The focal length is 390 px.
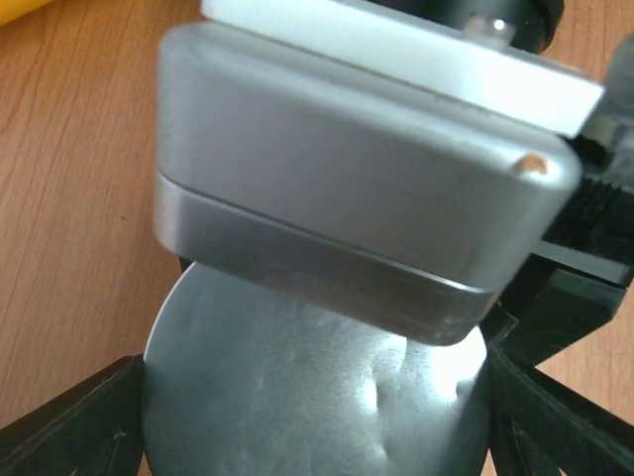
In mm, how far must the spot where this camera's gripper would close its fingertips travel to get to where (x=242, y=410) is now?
19

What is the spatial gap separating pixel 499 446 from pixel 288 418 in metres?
0.048

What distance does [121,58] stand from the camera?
0.187 metres

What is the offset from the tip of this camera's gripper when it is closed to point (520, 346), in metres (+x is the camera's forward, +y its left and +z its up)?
(0.005, -0.054, 0.006)

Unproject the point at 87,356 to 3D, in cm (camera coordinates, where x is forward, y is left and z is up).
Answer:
(15.9, 9.3, -4.8)

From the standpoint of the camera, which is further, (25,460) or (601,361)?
(601,361)

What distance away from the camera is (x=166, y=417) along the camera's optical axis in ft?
0.284

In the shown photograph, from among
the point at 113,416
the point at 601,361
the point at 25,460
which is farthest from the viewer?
the point at 601,361

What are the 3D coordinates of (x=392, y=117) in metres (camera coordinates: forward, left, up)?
(0.036, -0.007, 0.011)

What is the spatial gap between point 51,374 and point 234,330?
0.117 m

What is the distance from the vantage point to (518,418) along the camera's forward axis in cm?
7.8

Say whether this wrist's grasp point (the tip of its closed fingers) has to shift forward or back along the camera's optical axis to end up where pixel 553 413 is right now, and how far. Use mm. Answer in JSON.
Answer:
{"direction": "back", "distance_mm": 28}

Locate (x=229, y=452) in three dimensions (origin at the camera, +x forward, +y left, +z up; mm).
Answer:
(84, 18, -47)

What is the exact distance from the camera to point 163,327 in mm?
93

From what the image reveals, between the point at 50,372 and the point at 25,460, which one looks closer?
the point at 25,460

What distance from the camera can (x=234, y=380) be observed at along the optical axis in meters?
0.089

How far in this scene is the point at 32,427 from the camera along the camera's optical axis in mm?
60

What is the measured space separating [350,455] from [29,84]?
0.713 feet

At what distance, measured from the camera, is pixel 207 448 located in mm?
85

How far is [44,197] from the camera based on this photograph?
0.573 ft

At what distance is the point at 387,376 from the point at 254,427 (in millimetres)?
32

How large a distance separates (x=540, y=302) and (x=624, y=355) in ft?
0.300

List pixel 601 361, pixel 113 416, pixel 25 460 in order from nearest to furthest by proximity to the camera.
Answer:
pixel 25 460 → pixel 113 416 → pixel 601 361

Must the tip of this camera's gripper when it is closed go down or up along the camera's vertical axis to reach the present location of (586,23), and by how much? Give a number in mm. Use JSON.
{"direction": "up", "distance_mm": 134}

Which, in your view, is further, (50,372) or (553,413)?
(50,372)

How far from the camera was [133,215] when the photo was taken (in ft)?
0.559

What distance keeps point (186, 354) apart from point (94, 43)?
177 millimetres
